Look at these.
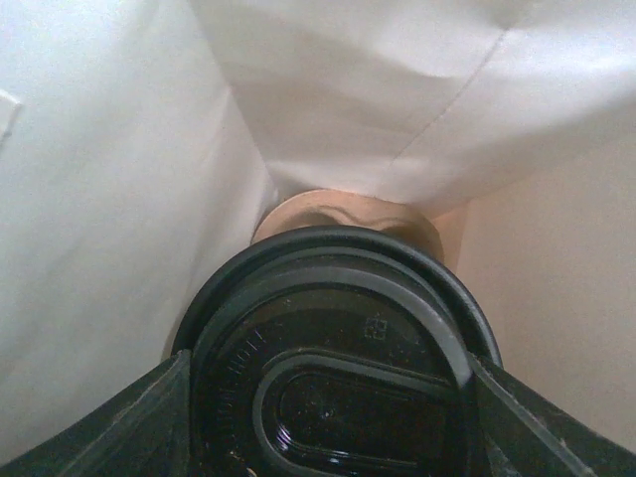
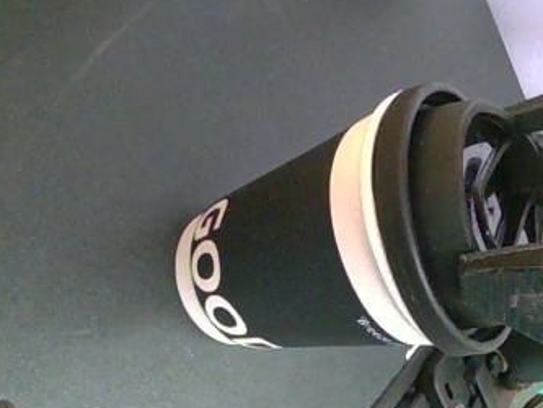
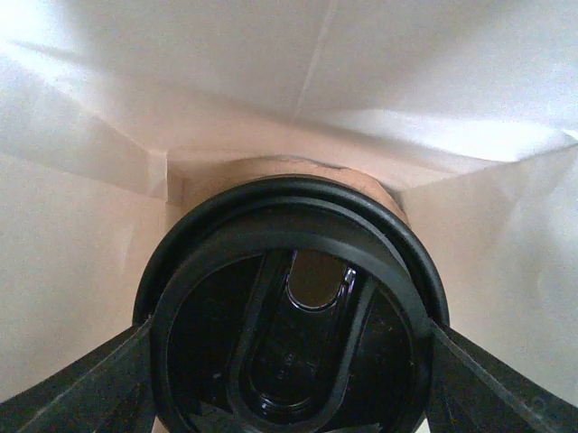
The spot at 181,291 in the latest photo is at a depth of 7.9 centimetres.
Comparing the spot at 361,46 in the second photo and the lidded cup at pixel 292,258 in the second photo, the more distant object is the spot at 361,46 in the second photo.
